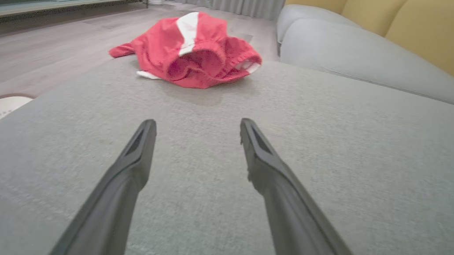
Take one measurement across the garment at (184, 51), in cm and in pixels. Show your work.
Actual span ≈ 11.1 cm
Endpoints: (177, 17), (192, 87)
Span in the image = √((192 - 177)² + (87 - 17)²) = 72 px
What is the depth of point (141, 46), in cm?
37.4
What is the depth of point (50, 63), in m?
1.178
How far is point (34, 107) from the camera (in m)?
0.271
